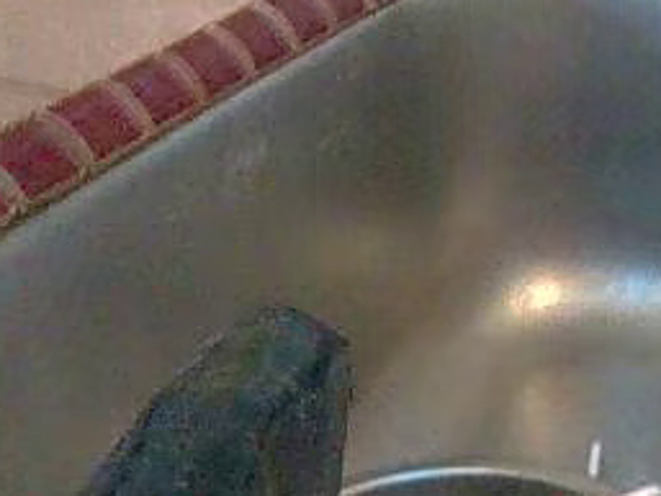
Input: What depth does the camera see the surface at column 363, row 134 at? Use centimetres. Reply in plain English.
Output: The surface at column 363, row 134 lies at roughly 32.6 centimetres from the camera.
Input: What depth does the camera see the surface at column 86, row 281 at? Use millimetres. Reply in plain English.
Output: The depth of the surface at column 86, row 281 is 247 millimetres.
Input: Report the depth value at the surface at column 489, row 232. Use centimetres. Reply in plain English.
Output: The camera sees the surface at column 489, row 232 at a depth of 36.7 centimetres.
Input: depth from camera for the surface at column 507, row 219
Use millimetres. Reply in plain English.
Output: In this image, the depth of the surface at column 507, row 219 is roughly 367 millimetres.
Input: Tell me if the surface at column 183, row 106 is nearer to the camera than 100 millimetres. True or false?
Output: False.
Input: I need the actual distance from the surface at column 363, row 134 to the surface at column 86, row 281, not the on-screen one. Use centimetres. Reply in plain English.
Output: The estimated distance from the surface at column 86, row 281 to the surface at column 363, row 134 is 11.0 centimetres.
